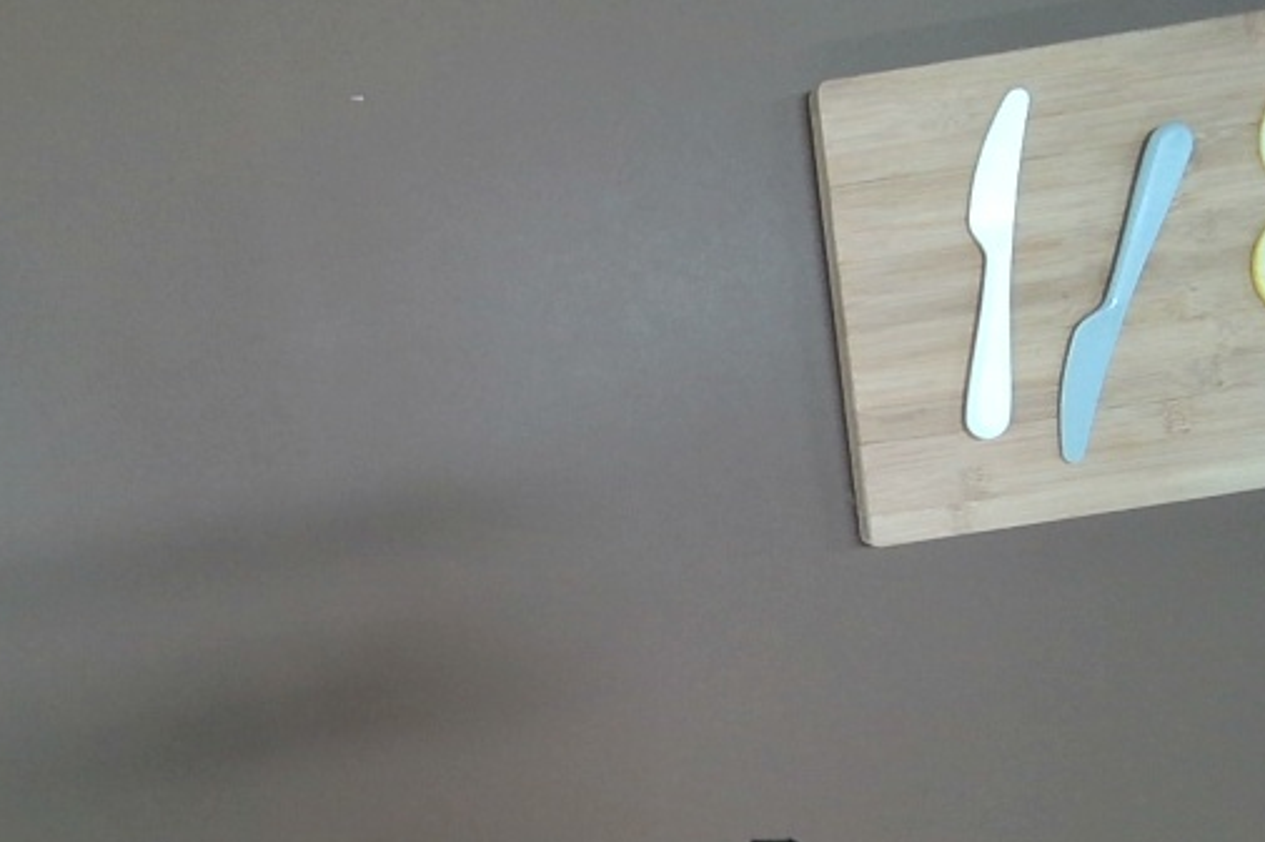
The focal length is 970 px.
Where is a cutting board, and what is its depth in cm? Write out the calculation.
Pixel: (1213, 387)
Endpoints: (1059, 46), (1126, 507)
Span in pixels = √((1126 − 1059)² + (507 − 46)²) = 466 px
Real span ≈ 23.7 cm
Distance from the camera = focal length × real span ÷ span in pixels = 970 × 23.7 ÷ 466 = 49.3 cm
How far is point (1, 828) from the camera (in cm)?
53.5
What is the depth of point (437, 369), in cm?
50.7
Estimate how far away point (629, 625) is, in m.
0.523
